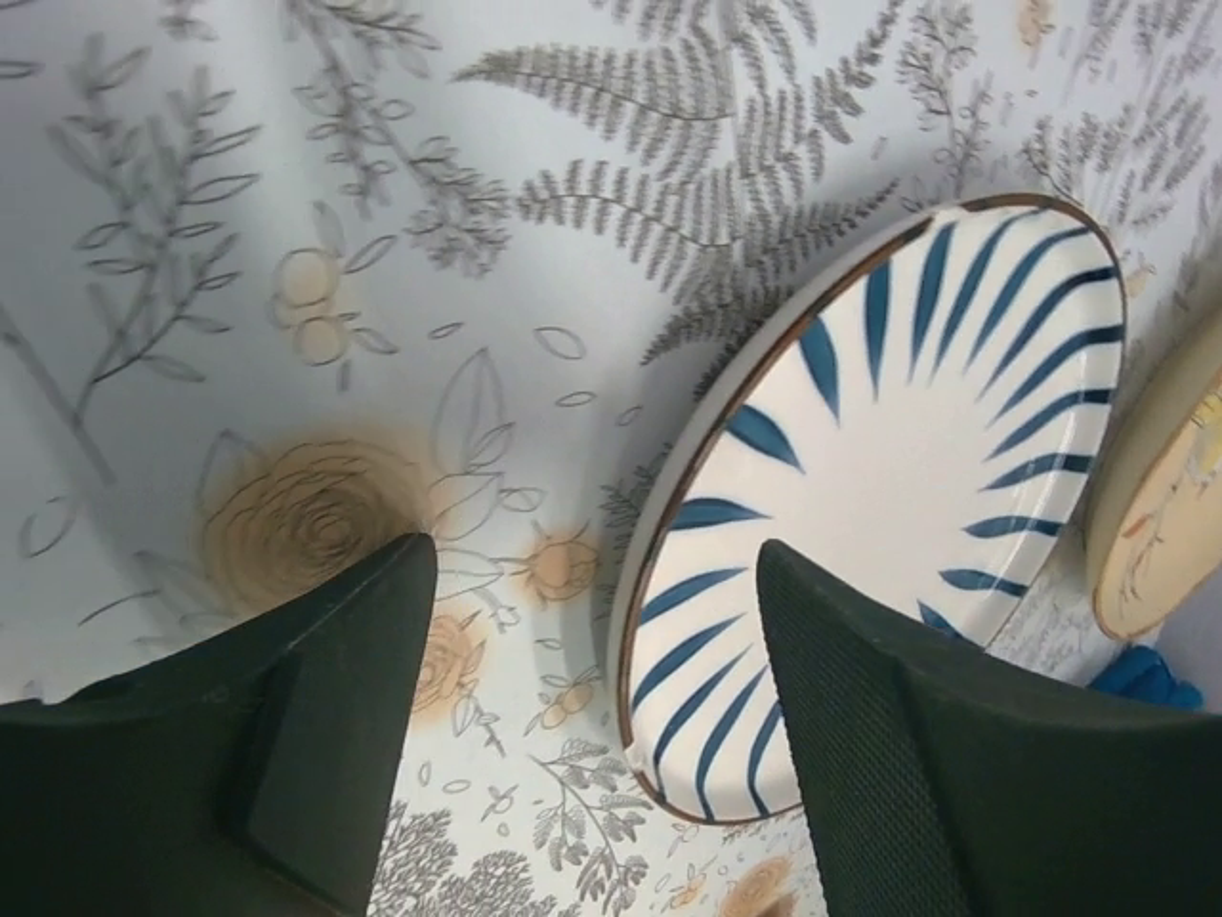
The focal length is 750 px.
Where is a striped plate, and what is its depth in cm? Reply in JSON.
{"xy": [898, 480], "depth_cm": 22.7}
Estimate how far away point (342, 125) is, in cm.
11.2
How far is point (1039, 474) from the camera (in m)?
0.27
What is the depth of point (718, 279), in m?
0.16
